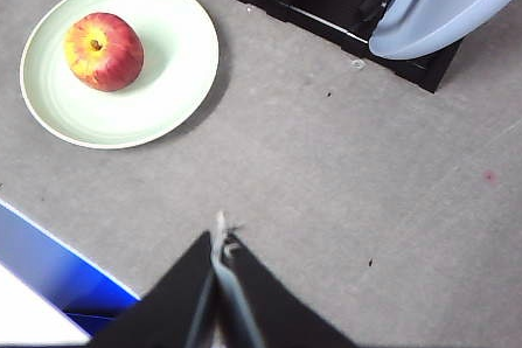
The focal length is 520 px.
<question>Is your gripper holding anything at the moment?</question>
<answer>No, it doesn't seem to be.</answer>
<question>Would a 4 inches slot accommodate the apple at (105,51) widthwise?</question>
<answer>Yes.</answer>
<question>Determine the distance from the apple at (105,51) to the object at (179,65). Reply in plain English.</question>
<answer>Best guess: 3.5 inches.</answer>
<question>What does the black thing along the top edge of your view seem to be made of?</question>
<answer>Plastic or metal, it seems.</answer>
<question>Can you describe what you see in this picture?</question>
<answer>A red and yellow apple sits on a pale green plate on a grey surface, with a black object and a light blue item at the top, a blue and white object at the lower left, and my dark gripper at the bottom.</answer>
